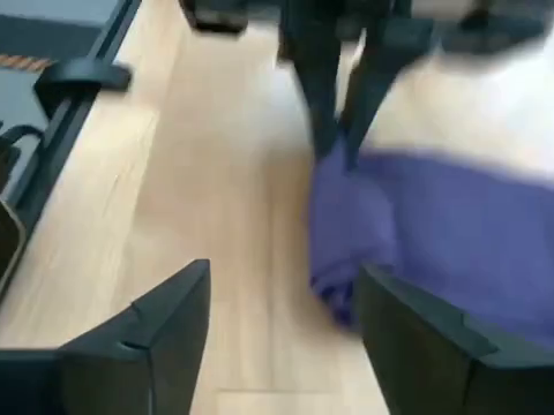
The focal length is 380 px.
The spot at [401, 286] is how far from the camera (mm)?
90
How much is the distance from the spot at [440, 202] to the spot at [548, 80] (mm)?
206
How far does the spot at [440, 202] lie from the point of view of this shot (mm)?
219
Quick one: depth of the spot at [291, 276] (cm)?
17.4
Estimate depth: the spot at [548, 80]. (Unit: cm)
33.3
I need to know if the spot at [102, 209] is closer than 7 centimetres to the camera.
No.
